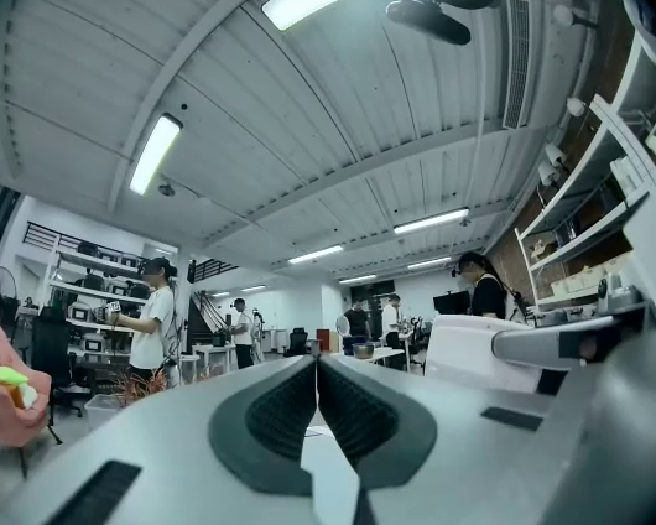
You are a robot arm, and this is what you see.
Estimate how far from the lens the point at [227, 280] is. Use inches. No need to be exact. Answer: 180
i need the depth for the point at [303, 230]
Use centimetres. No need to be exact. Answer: 347
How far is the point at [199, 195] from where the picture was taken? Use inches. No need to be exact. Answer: 74
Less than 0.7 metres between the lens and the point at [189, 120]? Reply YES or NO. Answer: NO
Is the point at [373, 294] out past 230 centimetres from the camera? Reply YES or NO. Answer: YES
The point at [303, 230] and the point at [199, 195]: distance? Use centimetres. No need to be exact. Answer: 194
